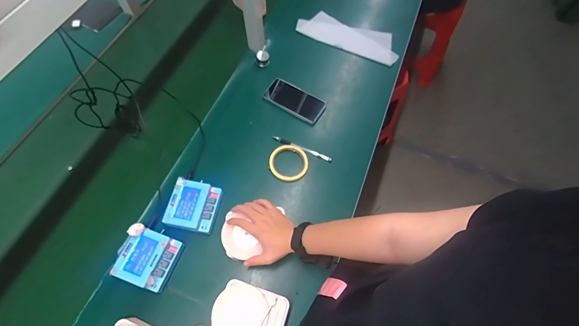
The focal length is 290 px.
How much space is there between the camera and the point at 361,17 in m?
1.16

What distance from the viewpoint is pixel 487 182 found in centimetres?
152.0

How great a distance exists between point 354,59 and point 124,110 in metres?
0.65

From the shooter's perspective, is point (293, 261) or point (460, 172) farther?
point (460, 172)

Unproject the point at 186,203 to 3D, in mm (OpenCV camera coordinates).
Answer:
(-222, 88, 620)

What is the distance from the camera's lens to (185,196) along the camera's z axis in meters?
0.62

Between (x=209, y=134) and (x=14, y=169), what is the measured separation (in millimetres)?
501

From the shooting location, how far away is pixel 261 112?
774 millimetres

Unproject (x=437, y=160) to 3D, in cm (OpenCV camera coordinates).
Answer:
(79.4, -1.2, 154.3)

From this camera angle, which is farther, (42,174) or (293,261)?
(42,174)

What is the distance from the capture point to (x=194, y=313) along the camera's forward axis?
1.877ft

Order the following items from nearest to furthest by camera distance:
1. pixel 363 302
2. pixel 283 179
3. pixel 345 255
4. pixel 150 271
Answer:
pixel 363 302 < pixel 345 255 < pixel 150 271 < pixel 283 179

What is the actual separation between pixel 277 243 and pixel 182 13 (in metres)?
0.87

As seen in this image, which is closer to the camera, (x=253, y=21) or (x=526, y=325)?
(x=526, y=325)

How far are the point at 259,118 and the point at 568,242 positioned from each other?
2.147 feet

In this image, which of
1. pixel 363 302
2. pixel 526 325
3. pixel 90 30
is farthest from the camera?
pixel 90 30

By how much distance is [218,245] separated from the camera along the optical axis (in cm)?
62.4

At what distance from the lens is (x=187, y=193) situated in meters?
0.63

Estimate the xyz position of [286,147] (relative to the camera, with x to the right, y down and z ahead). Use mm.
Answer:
(-7, -38, 719)

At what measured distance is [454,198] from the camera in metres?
1.54

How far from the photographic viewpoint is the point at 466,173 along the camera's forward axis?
1.54 m

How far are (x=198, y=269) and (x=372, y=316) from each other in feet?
1.43

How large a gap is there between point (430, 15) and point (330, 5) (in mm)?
650
